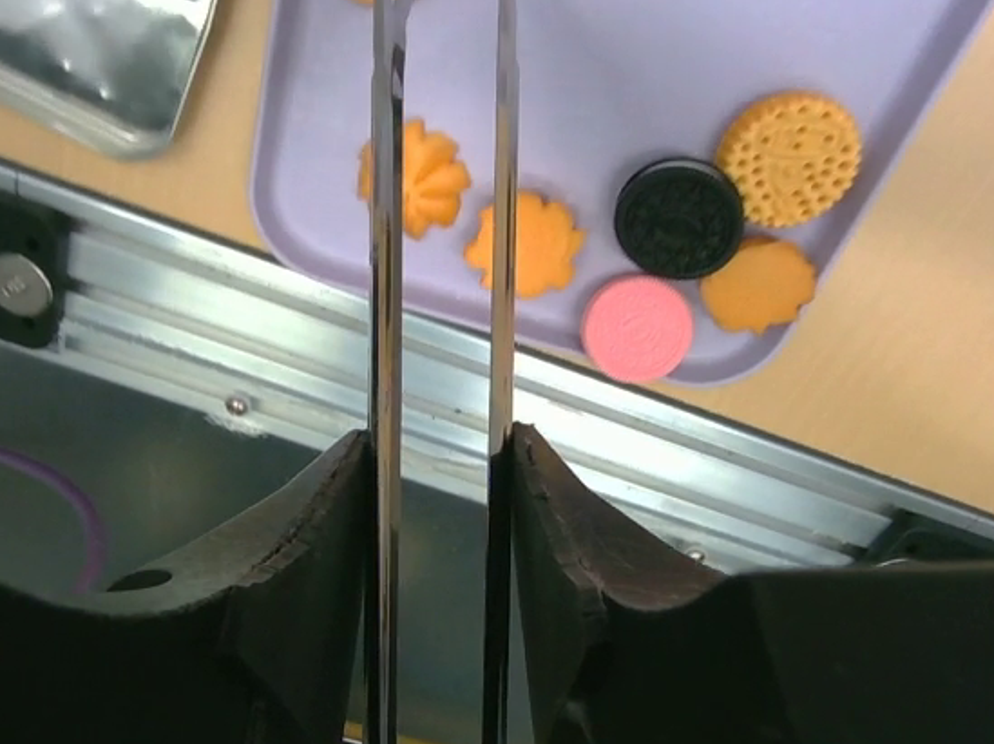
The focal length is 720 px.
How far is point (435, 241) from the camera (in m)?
0.288
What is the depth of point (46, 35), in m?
0.257
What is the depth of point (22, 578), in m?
0.413
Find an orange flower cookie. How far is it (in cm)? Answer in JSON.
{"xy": [549, 239], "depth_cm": 26.9}
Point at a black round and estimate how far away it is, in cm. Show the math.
Position in the image: (678, 221)
Edges: (614, 218), (743, 218)
Apparent span = 743 - 614 = 129 px
Physical span: about 4.5 cm
Distance = focal length * physical span / apparent span = 720 * 4.5 / 129 = 25.1 cm
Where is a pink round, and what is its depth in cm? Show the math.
Position in the image: (638, 321)
Edges: (582, 329), (692, 329)
Apparent span = 692 - 582 = 110 px
Physical span: about 4.4 cm
Distance = focal length * physical span / apparent span = 720 * 4.4 / 110 = 28.8 cm
